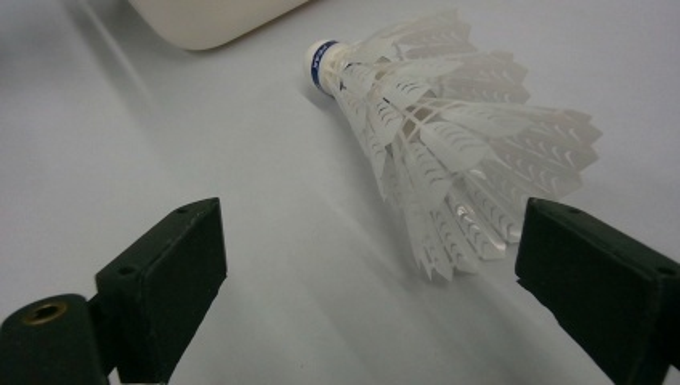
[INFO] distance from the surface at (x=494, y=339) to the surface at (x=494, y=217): 4.3 centimeters
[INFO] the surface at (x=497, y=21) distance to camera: 20.5 centimeters
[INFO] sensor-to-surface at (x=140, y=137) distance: 18.6 centimeters
